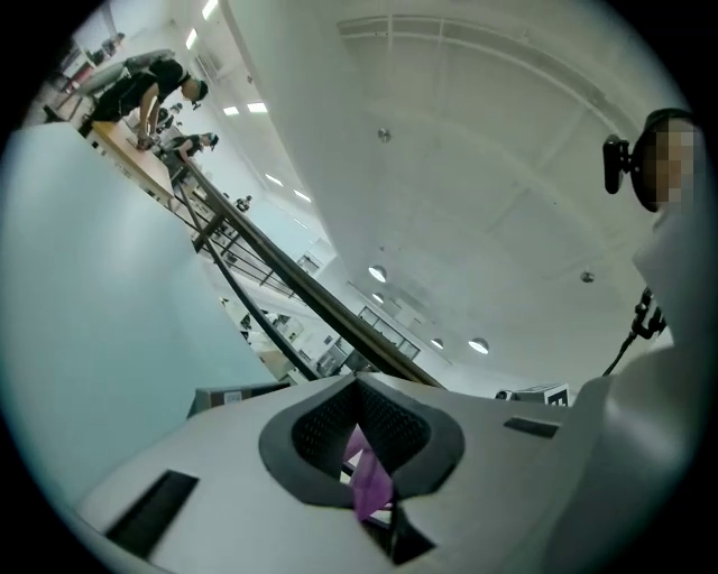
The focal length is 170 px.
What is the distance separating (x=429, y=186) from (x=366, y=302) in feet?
20.498

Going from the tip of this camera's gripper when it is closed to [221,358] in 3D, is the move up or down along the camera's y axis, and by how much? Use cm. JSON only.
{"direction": "down", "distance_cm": 10.5}

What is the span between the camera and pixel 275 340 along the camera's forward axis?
0.520 meters

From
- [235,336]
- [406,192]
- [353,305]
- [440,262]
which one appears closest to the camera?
[235,336]

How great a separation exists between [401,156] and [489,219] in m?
1.888

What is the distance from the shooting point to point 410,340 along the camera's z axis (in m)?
7.719

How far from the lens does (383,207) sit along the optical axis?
12.011 ft

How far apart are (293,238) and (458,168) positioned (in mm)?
5418

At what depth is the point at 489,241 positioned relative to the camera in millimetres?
2611

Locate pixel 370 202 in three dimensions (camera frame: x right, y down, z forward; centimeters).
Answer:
(26.9, -196.5, 366.9)

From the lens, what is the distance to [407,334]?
25.988ft

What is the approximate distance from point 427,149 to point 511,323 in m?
4.308

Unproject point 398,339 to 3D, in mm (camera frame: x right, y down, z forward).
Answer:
(1899, 2516, 7773)

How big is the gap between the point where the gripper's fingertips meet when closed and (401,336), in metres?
8.305

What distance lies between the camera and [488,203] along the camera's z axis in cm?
217.0

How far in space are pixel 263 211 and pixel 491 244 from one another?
7192 mm

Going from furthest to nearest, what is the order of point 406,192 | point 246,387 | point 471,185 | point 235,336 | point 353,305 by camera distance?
point 353,305 → point 406,192 → point 471,185 → point 235,336 → point 246,387

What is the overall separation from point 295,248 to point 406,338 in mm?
6300

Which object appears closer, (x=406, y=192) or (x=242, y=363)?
(x=242, y=363)

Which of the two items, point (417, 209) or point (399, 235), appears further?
point (399, 235)

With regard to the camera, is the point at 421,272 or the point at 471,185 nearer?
the point at 471,185

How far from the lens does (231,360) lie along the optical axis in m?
0.317

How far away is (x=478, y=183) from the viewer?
2.063m

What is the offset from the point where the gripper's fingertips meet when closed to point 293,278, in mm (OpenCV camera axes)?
(-234, -82, 447)

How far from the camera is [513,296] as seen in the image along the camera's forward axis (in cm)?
290.0

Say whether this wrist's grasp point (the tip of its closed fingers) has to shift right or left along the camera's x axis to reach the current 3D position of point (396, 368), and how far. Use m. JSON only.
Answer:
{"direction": "right", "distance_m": 0.102}

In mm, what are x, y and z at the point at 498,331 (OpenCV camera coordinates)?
(3873, 1240, 3828)
